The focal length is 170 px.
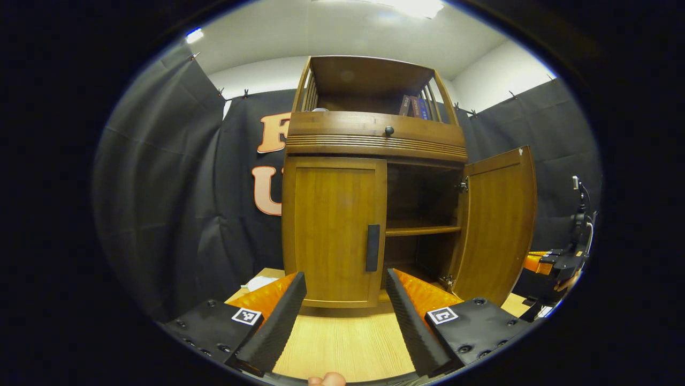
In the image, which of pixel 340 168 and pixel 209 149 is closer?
pixel 340 168

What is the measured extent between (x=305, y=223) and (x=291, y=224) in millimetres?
38

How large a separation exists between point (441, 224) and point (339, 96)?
0.871 metres

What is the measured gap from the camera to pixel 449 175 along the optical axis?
1.717 ft

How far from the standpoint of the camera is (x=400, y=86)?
669 millimetres

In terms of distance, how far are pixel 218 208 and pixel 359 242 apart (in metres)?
0.870

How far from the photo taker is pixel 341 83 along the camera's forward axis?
0.702 m

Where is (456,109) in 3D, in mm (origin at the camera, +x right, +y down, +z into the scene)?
(925, -797, 985)

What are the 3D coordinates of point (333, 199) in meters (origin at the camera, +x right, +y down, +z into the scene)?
(-0.022, 0.010, 0.442)

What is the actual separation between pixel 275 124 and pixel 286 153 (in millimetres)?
686

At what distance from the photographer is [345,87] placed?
2.399 feet

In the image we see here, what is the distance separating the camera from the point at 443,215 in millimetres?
571

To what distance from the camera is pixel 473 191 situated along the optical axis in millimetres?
387

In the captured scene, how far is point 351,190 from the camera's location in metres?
0.443

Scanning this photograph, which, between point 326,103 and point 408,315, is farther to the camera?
point 326,103

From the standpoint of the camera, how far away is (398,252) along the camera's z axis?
80.0 centimetres

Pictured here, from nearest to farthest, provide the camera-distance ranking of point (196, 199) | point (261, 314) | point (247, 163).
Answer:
point (261, 314) < point (196, 199) < point (247, 163)

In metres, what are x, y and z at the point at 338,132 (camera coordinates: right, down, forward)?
(-0.010, -0.196, 0.439)

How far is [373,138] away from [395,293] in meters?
0.425

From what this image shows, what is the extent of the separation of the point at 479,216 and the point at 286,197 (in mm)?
532

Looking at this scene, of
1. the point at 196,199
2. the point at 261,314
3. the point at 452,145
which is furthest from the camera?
the point at 196,199

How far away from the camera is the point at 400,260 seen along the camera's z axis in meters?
0.801

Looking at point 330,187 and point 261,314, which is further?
point 330,187
